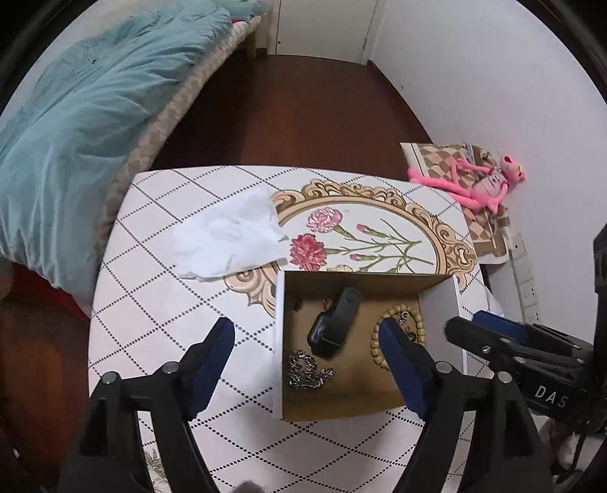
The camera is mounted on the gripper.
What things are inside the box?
A black device, a beaded bracelet, a silver-coloured chain and some small bits
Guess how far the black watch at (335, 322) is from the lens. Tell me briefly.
19.3 cm from the camera.
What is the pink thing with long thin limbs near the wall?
It is a pink plush toy.
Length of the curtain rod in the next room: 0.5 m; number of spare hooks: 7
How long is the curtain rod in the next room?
The curtain rod in the next room is 0.5 m long.
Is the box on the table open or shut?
Open at the top
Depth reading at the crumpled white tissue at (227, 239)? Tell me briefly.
Around 25.6 cm.
